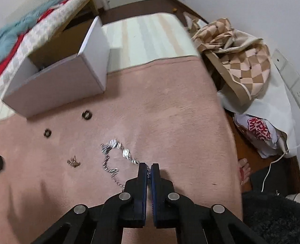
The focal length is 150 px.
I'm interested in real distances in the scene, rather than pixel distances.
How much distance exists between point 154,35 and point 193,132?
0.20 meters

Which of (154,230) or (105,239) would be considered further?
(154,230)

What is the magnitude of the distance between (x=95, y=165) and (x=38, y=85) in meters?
0.13

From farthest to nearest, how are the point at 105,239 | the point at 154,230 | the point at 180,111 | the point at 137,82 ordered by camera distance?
the point at 137,82
the point at 180,111
the point at 154,230
the point at 105,239

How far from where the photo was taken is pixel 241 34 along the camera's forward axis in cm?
52.0

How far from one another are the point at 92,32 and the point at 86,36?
0.01 metres

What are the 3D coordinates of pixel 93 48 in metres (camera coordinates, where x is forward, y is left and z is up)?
(0.162, 0.072, 0.097)

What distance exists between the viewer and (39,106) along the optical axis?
0.18 m

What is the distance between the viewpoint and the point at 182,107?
16.2 centimetres

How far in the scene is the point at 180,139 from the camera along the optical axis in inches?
5.72

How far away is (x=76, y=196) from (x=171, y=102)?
0.505ft

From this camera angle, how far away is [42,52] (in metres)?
0.21

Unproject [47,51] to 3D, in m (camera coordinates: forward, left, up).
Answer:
(0.209, 0.200, 0.144)

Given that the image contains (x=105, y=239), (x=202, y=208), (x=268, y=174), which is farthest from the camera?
(x=268, y=174)

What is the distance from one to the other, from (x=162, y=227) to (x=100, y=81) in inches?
6.76

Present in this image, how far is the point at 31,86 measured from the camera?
0.474 feet

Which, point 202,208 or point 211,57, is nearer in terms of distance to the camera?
point 202,208

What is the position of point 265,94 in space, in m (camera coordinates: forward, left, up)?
(0.452, -0.475, 0.120)

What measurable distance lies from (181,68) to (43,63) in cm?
27.7

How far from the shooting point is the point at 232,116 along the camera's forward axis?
599mm

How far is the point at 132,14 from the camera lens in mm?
1358

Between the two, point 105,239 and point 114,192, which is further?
point 114,192

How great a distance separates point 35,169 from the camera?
5.98 inches
